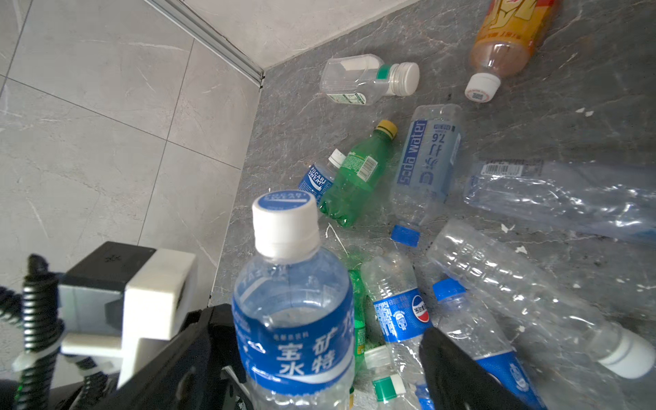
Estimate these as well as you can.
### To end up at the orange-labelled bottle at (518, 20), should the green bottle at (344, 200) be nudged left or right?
right

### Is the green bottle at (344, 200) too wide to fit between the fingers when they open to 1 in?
Yep

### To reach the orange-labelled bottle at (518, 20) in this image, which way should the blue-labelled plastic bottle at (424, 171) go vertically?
up

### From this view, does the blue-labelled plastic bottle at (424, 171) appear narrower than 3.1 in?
Yep

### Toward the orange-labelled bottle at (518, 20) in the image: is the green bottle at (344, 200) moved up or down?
up

